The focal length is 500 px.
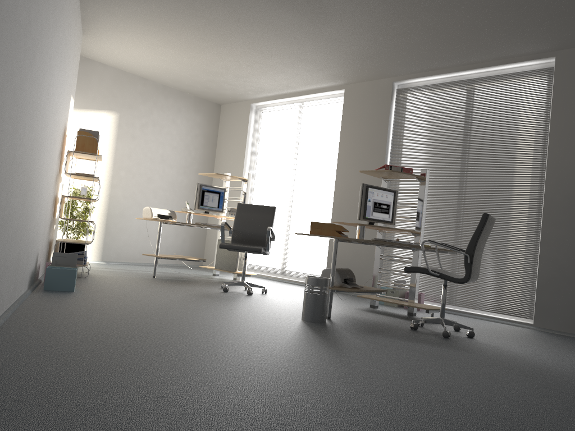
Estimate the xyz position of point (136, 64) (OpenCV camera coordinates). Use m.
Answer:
(-2.23, -2.23, 7.34)

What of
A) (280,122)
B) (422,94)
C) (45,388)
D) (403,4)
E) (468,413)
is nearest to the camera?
(45,388)

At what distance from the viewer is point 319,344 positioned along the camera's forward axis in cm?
327

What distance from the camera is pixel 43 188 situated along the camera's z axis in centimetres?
428

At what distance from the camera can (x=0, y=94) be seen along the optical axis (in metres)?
2.24

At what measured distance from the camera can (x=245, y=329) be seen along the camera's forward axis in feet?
11.5

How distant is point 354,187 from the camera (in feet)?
22.9

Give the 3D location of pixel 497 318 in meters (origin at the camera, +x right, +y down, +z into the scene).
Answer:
(2.31, 1.13, 5.48)

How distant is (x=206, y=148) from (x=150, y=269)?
8.56 feet

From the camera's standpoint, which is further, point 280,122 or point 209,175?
point 280,122

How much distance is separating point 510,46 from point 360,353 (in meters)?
4.01

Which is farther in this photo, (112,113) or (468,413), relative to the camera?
(112,113)

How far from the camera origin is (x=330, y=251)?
7123mm

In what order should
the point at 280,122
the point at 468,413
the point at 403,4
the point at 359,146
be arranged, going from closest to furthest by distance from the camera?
the point at 468,413
the point at 403,4
the point at 359,146
the point at 280,122

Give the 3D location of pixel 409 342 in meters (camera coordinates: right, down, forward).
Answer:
(0.90, 0.94, 3.68)

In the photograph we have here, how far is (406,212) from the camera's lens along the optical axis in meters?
6.45

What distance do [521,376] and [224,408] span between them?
198 centimetres

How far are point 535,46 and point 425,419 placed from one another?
15.5 ft

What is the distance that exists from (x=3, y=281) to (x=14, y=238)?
0.33m

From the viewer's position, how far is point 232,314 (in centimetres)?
409

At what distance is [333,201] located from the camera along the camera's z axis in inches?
283

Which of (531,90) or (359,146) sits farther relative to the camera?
(359,146)

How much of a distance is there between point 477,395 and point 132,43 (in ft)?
19.5
